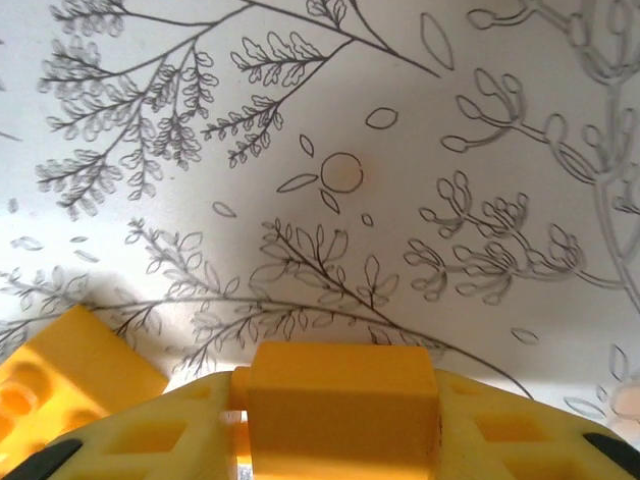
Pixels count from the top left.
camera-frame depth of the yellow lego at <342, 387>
Roughly 80 millimetres
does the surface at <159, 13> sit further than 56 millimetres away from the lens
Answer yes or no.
Yes
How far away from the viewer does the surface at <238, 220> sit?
Roughly 91 millimetres
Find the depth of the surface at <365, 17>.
Roughly 75 millimetres
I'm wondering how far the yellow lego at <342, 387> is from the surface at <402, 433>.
Roughly 16 millimetres
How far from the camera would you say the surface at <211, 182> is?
Roughly 88 millimetres
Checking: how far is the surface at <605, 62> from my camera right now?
Roughly 74 millimetres
